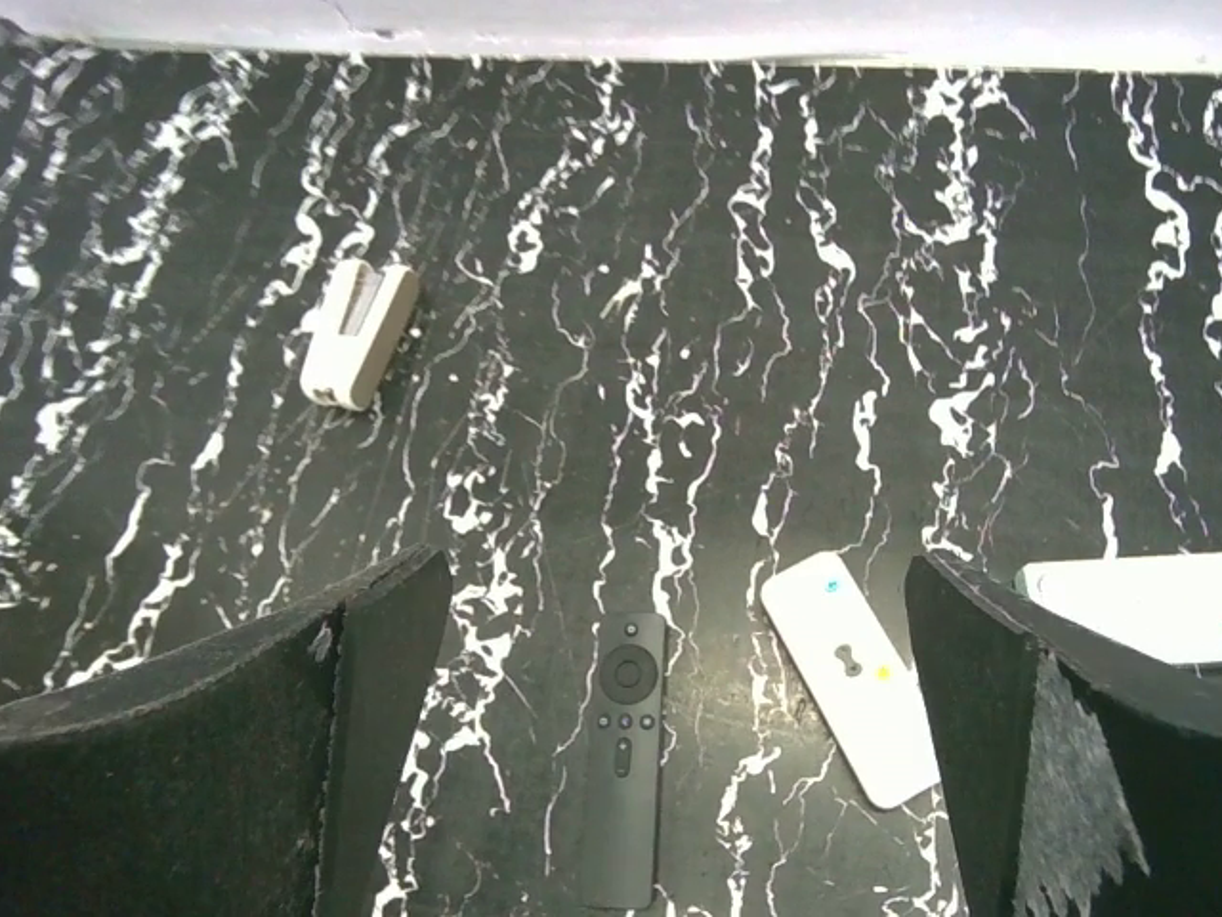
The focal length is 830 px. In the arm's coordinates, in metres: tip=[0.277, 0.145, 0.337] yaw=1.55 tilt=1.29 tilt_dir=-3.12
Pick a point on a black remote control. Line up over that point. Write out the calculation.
Black remote control: at (627, 702)
Where the gripper would land: (773, 739)
Gap right in the picture ≈ -0.077 m
Gap up in the picture ≈ 0.019 m
Picture right, in the arm's axes = (cos(yaw), sin(yaw)) = (cos(1.55), sin(1.55)) = (0.021, 1.000)
Picture up, in the arm's axes = (-sin(yaw), cos(yaw)) = (-1.000, 0.021)
Move = gap right × picture right + gap up × picture up = -0.077 × (0.021, 1.000) + 0.019 × (-1.000, 0.021) = (-0.021, -0.077) m
New position = tip + move = (0.277, 0.145) + (-0.021, -0.077) = (0.256, 0.068) m
Length of the move = √((-0.021)² + (-0.077)²) = 0.080 m
Lined up already (within 0.02 m)? 0.080 ≥ 0.02, so no
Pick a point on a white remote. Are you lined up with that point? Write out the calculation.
White remote: at (835, 639)
Where the gripper would land: (773, 739)
Gap right in the picture ≈ 0.036 m
Gap up in the picture ≈ 0.048 m
Picture right, in the arm's axes = (cos(yaw), sin(yaw)) = (cos(1.55), sin(1.55)) = (0.021, 1.000)
Picture up, in the arm's axes = (-sin(yaw), cos(yaw)) = (-1.000, 0.021)
Move = gap right × picture right + gap up × picture up = 0.036 × (0.021, 1.000) + 0.048 × (-1.000, 0.021) = (-0.047, 0.037) m
New position = tip + move = (0.277, 0.145) + (-0.047, 0.037) = (0.230, 0.182) m
Length of the move = √((-0.047)² + 0.037²) = 0.060 m
Lined up (within 0.02 m)? 0.060 ≥ 0.02, so no
